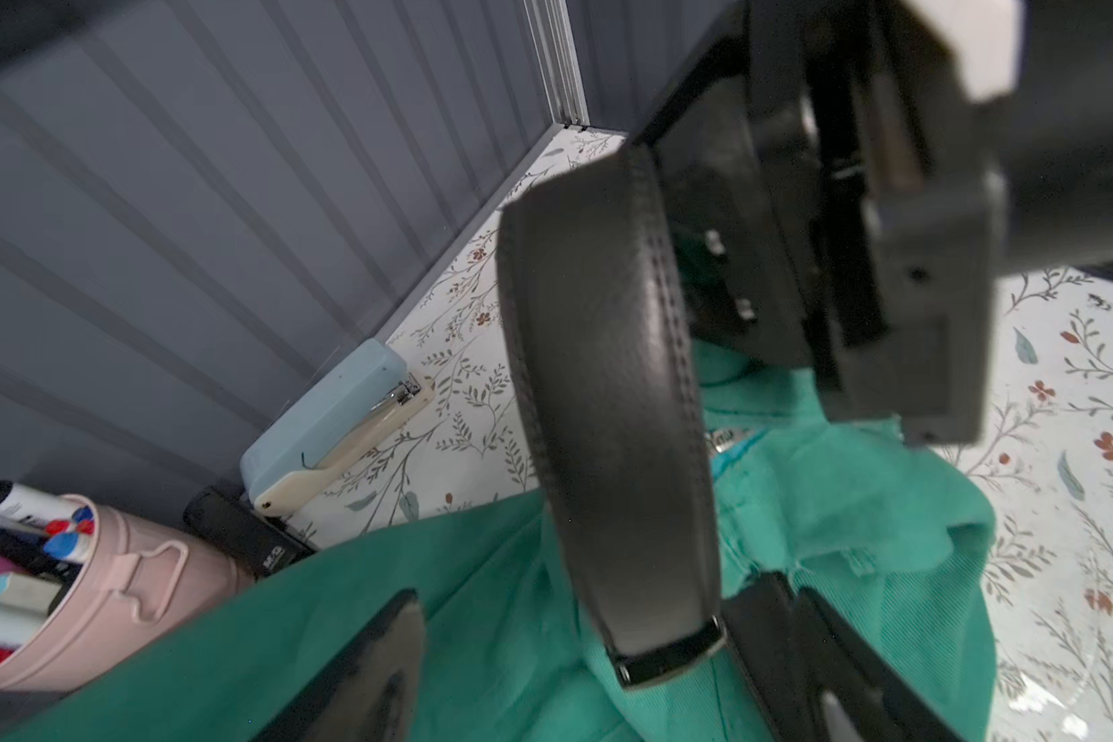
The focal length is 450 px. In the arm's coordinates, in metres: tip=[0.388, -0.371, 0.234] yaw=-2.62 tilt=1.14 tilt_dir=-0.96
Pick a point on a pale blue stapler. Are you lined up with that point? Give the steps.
Pale blue stapler: pixel (362, 401)
Going straight down, the gripper lands at: (666, 683)
Error right in the image ≈ -0.227 m
Error up in the image ≈ 0.179 m
Image right, in the arm's axes = (cos(yaw), sin(yaw)) = (cos(-2.62), sin(-2.62)) = (-0.867, -0.498)
Image up, in the arm's axes = (-sin(yaw), cos(yaw)) = (0.498, -0.867)
Move = error right × image right + error up × image up = -0.227 × (-0.867, -0.498) + 0.179 × (0.498, -0.867) = (0.286, -0.042) m
Target = tip + move = (0.388, -0.371) + (0.286, -0.042) = (0.674, -0.413) m
Distance to move = √(0.286² + (-0.042)²) = 0.289 m
Lined up (within 0.02 m)? 0.289 ≥ 0.02, so no
